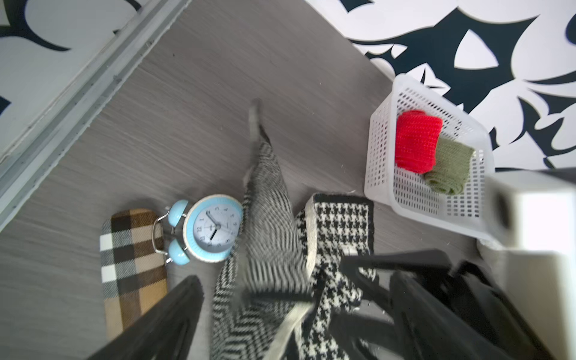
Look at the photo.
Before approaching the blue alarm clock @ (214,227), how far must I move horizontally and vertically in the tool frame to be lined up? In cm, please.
10.2 centimeters to the left, 9.3 centimeters down.

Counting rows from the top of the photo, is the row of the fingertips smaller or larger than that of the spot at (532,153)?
Larger.

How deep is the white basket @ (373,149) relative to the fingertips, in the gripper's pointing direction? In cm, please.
34.8 centimeters.

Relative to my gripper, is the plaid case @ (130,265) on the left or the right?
Left.

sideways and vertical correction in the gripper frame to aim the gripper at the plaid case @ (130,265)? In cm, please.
18.8 centimeters to the left, 10.7 centimeters down.

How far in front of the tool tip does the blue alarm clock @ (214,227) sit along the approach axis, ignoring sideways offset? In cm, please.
14.8 centimeters.

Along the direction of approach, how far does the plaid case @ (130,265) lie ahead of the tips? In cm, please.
10.3 centimeters.

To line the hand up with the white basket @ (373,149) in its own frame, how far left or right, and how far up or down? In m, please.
0.179 meters to the right, 0.063 meters down.

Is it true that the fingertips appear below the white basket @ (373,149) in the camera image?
Yes.

